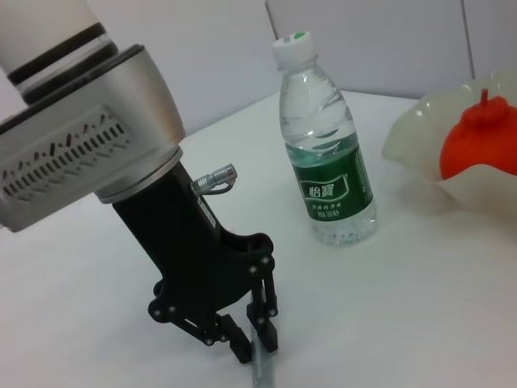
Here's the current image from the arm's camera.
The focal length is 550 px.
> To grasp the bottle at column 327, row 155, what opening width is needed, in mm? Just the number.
58
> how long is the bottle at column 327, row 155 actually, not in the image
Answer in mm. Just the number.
178
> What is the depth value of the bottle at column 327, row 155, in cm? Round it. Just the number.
44
